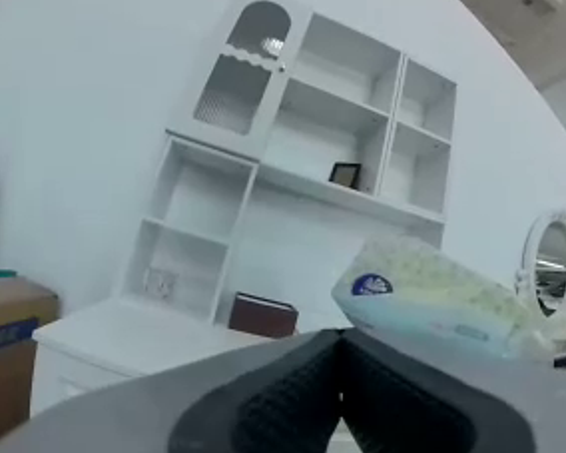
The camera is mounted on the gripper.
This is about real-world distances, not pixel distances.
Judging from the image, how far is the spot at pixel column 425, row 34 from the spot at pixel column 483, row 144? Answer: about 0.67 m
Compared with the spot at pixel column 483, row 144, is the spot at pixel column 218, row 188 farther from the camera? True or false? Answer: false
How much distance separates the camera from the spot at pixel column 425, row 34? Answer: about 1.27 m
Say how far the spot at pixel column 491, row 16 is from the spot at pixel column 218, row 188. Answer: about 4.27 m
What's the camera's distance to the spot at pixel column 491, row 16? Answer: about 2.79 m
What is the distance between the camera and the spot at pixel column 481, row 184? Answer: about 1.29 m
